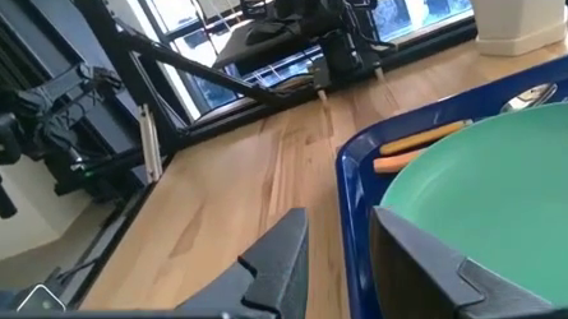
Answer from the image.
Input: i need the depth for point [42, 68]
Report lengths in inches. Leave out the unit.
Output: 97.1
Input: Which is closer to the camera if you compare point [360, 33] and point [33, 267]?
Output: point [360, 33]
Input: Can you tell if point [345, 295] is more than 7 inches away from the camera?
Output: Yes.
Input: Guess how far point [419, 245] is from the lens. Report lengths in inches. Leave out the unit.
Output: 3.2
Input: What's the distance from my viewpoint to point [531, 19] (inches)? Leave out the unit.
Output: 21.2
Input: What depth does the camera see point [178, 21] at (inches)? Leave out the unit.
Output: 132.5
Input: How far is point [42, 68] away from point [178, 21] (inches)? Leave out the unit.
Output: 47.6
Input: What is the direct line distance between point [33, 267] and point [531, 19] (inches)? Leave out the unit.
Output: 121.7
